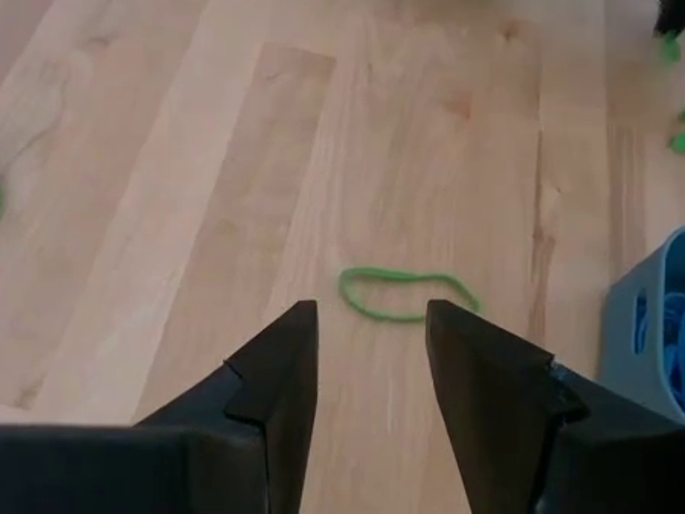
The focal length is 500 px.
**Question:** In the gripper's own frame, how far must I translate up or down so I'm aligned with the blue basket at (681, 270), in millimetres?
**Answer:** Go 45 mm down.

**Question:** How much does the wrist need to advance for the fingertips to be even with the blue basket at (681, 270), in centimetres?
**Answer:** Roughly 14.1 cm.

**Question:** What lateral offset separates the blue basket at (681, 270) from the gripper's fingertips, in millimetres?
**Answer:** Roughly 175 mm right.

